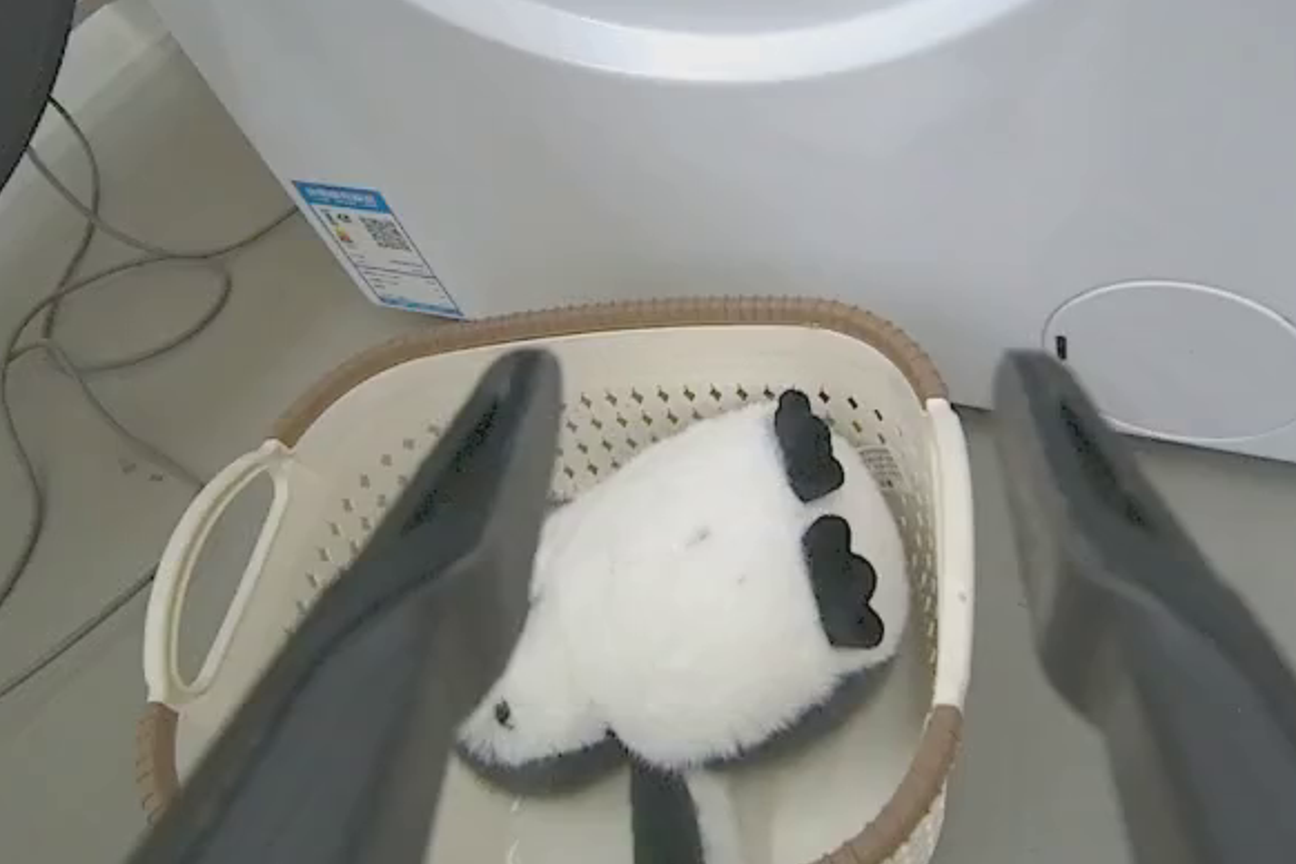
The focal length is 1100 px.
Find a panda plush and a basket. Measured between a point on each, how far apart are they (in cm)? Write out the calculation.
Panda plush: at (715, 626), depth ≈ 42.3 cm
Basket: at (664, 359), depth ≈ 49.9 cm
Offset in the image plane ≈ 10.4 cm
Depth offset = 49.9 − 42.3 = 7.6 cm
Total distance = √(offset in the image plane² + depth offset²) = √(10.4² + 7.6²) = 12.9 cm
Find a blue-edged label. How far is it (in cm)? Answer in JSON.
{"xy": [348, 210], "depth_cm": 64.1}
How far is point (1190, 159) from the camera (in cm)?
39.1
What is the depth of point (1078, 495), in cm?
9.3
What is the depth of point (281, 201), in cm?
90.2
